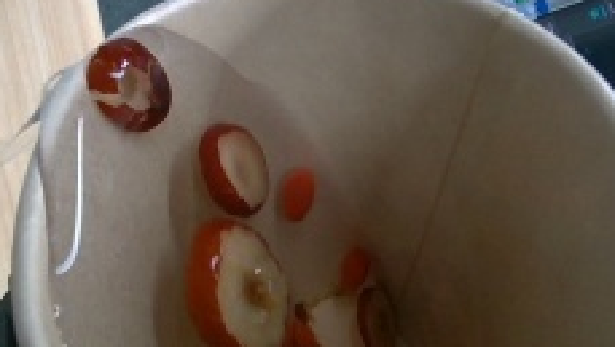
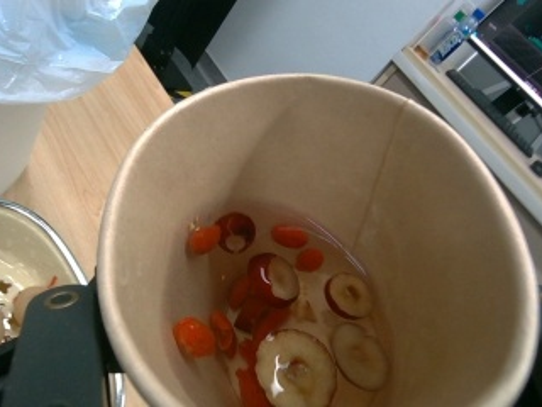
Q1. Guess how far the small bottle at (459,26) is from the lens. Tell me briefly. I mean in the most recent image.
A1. 1294 mm, roughly.

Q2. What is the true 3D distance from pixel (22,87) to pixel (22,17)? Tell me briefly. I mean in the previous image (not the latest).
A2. Around 58 mm.

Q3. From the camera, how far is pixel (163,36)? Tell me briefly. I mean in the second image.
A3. Depth: 1477 mm.

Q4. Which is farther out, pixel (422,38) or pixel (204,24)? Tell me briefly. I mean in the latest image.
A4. Pixel (204,24).

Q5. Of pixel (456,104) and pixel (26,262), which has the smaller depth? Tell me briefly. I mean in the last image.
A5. Pixel (26,262) is nearer the lens.

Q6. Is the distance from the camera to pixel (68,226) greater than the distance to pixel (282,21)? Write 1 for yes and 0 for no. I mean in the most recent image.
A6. 0

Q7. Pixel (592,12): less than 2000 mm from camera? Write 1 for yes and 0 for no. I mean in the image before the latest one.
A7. 1

